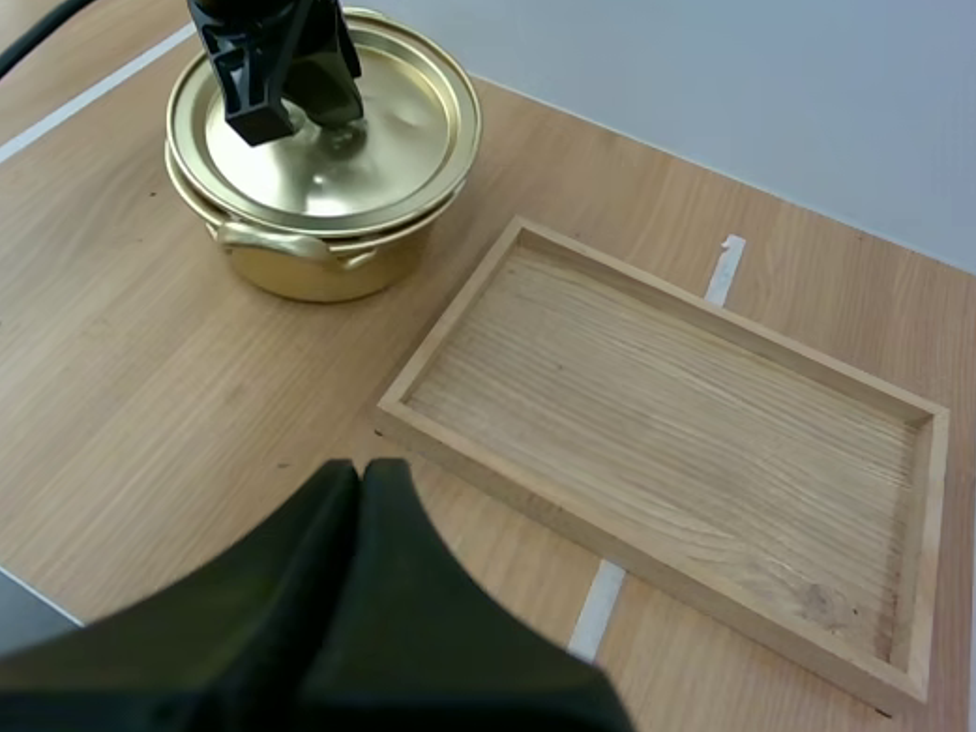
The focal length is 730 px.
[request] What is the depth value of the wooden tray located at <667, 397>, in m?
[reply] 0.389 m
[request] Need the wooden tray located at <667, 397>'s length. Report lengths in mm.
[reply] 260 mm
